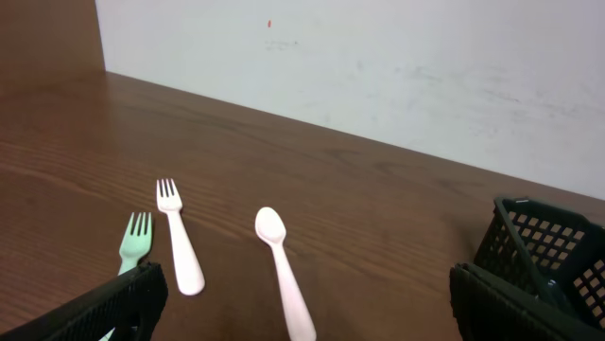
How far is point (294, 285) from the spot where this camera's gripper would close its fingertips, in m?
0.20

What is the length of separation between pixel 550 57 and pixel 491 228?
0.35 m

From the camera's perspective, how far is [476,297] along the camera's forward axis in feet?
0.27

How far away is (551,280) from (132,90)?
2.402 ft

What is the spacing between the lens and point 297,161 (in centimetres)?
48.9

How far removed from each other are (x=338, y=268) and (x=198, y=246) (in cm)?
14.7

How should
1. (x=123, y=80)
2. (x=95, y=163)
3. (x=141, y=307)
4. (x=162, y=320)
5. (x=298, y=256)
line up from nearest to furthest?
(x=141, y=307) < (x=162, y=320) < (x=298, y=256) < (x=95, y=163) < (x=123, y=80)

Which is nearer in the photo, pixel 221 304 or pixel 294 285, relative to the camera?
pixel 221 304

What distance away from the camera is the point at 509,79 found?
1.679ft

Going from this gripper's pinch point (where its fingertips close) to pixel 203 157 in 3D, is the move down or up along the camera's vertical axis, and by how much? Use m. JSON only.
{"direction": "up", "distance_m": 0.054}

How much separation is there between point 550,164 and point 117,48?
2.917 ft

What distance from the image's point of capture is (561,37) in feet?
1.54

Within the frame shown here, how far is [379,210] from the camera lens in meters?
0.42

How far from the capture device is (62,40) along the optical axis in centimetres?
55.8

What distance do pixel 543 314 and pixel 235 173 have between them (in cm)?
39.6

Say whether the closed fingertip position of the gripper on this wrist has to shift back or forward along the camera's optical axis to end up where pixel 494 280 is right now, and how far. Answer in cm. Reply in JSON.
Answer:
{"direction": "back", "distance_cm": 1.7}

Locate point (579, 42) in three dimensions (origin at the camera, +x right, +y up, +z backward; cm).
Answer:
(42.3, 19.9, -46.9)

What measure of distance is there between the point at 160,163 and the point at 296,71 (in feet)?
0.99

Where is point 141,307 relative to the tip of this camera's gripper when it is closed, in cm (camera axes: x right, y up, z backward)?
(-4.5, -0.4, 1.0)

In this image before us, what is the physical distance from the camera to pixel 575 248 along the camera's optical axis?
0.33m

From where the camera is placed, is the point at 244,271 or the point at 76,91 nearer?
the point at 244,271

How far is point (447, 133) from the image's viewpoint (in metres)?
0.58

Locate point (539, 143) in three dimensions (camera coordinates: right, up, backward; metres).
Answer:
(0.429, 0.051, -0.556)

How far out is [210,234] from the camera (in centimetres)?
32.7

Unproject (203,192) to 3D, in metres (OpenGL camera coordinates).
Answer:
(-0.126, -0.027, -0.382)

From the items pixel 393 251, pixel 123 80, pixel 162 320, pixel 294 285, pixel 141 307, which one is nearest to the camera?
pixel 141 307
